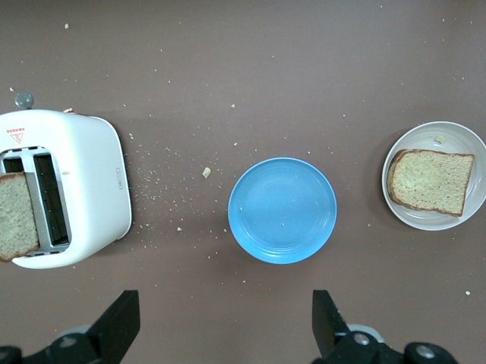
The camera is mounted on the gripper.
For the fingertips to be even with the toaster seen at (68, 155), the arm must advance 23.4 cm.
In the gripper's camera frame, the direction toward the toaster is up.
The sideways correction needed to align the end effector with the blue plate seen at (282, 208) is 7.9 cm to the right.
To be level with the blue plate, the gripper must still advance 38.7 cm.
